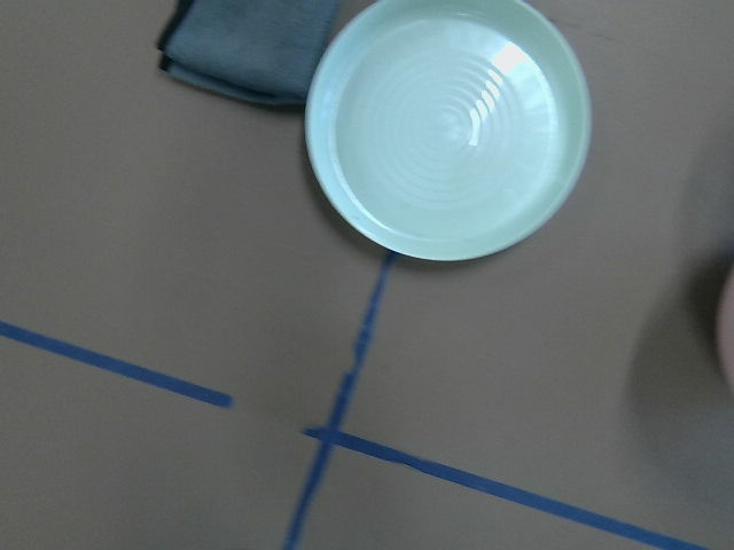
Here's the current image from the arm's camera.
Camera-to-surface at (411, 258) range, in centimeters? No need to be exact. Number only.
37
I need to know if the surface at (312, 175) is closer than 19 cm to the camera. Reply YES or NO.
NO.
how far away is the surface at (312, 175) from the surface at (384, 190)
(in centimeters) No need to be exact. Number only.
5
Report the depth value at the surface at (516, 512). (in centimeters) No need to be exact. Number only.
37
